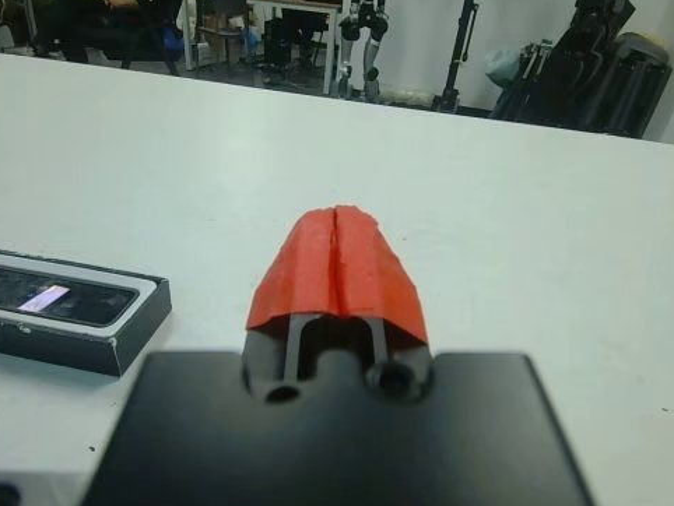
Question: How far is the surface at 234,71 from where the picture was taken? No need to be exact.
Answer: 125 inches.

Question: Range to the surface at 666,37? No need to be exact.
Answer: 108 inches.

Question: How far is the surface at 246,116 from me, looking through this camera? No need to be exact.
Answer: 21 inches.

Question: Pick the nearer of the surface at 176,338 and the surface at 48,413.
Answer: The surface at 48,413.

